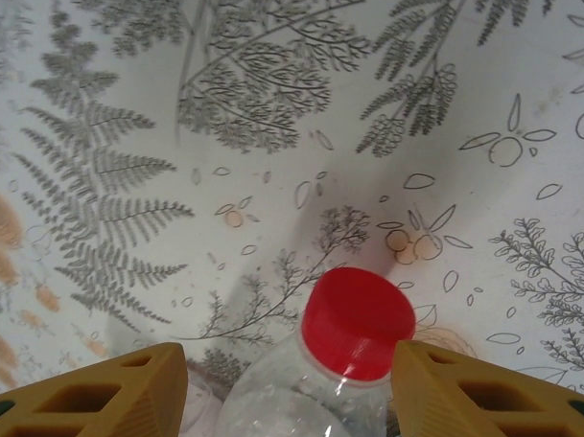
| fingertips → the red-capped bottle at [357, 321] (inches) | 0.9 |
